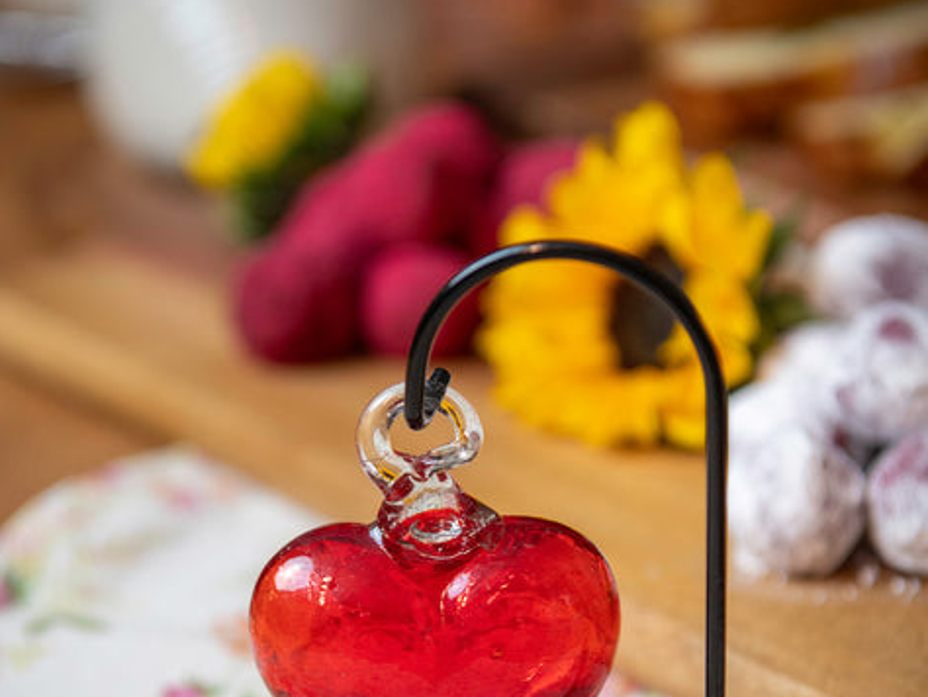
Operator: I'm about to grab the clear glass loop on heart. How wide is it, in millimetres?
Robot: About 21 millimeters
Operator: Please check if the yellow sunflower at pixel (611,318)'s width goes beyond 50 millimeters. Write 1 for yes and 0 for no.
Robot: 1
